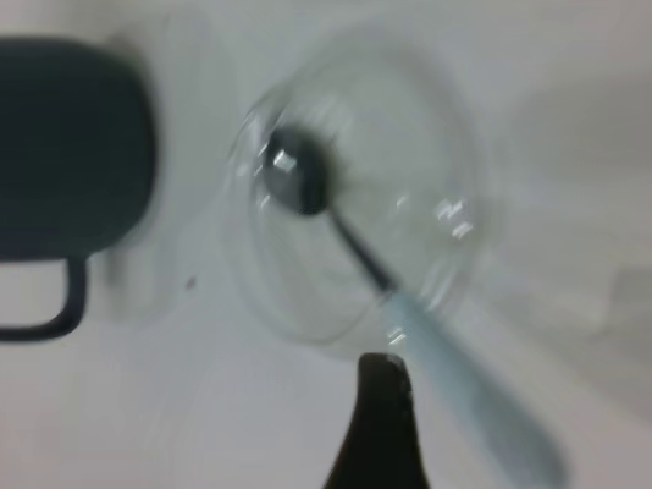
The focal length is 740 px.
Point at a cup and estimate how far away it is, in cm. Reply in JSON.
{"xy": [29, 141], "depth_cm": 26.6}
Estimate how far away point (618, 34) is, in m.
0.159
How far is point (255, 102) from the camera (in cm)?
25.4
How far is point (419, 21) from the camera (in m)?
0.199
